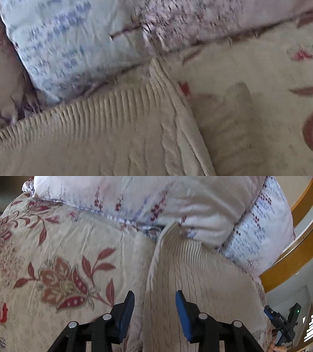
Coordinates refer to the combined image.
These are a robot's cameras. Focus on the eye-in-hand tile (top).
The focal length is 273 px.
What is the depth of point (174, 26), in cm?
26.1
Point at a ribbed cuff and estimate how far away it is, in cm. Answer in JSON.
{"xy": [229, 114], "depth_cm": 19.5}
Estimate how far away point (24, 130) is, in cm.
29.7
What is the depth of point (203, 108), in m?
0.21
